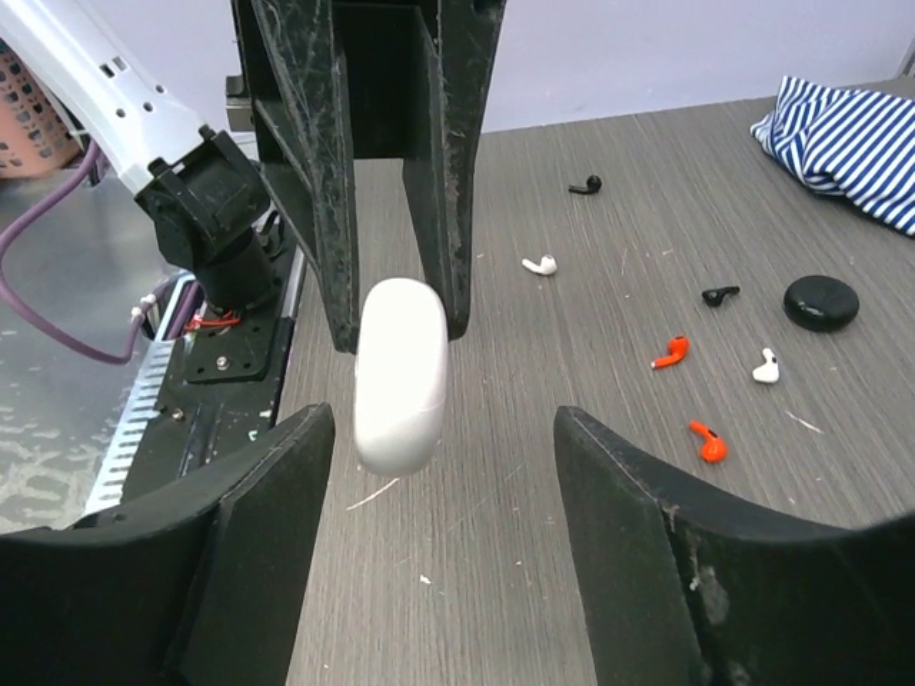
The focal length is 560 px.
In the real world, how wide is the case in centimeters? 2.1
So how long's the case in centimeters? 4.8
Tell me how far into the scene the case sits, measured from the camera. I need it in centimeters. 12.1
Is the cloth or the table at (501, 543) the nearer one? table
